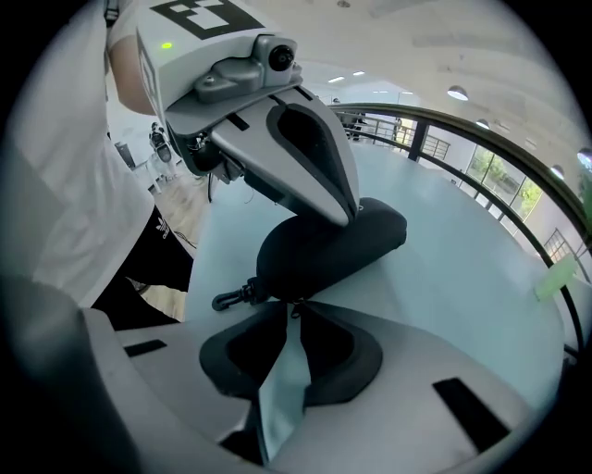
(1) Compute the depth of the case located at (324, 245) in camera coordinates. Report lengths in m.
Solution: 0.102 metres.
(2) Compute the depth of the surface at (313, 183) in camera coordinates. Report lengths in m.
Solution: 0.099 metres.
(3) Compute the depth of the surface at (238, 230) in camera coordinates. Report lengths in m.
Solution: 0.189 metres.
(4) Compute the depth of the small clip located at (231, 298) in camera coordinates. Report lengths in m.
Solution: 0.114 metres.
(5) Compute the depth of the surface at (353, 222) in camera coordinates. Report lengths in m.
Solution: 0.109 metres.
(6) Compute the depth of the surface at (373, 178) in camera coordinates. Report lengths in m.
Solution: 0.315 metres.
